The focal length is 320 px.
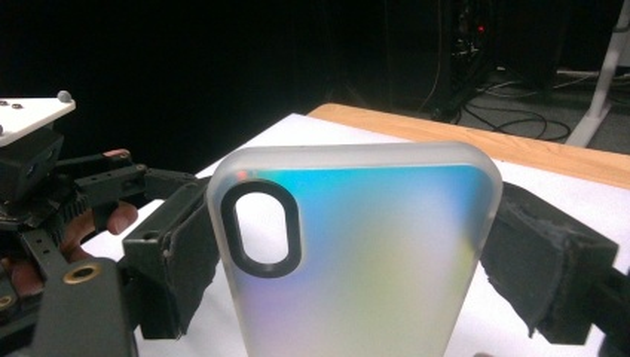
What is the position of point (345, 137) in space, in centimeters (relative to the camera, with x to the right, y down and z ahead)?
(5.2, -6.6, 53.8)

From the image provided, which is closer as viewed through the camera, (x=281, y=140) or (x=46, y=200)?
(x=46, y=200)

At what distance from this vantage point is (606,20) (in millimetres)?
1524

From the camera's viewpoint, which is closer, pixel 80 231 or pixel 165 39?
pixel 80 231

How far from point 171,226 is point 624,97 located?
6.958 ft

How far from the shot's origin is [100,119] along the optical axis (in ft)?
2.847

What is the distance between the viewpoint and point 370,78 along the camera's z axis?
61.96 inches

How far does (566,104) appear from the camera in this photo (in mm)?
1565

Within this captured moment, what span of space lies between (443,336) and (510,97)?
78.87 inches

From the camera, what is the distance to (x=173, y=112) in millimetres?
1034

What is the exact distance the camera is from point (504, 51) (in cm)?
175.2

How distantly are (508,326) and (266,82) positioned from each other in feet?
4.142

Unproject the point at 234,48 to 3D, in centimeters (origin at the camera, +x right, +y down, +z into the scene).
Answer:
(-29.2, -47.1, 117.5)

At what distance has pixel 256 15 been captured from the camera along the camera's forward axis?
4.021ft

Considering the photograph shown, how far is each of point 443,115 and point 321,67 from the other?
26.53 inches

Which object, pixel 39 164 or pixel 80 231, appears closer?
pixel 39 164

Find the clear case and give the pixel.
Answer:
(357, 252)

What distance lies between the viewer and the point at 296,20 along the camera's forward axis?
1.422 metres
